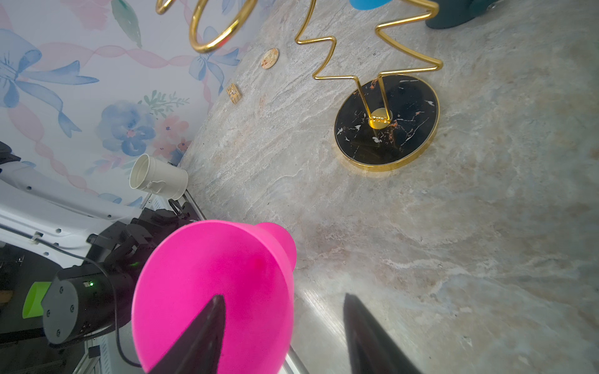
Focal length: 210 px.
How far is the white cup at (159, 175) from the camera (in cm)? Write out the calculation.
Physical size ≈ 8.2 cm
Edges: (154, 193), (164, 162)
Apparent size = √((164 − 154)² + (193 − 162)²) = 33 px
Depth = focal length × physical size / apparent size = 210 × 8.2 / 33 = 52.2 cm
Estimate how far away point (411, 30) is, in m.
0.373
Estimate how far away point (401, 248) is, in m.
0.292
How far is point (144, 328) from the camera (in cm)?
11.0
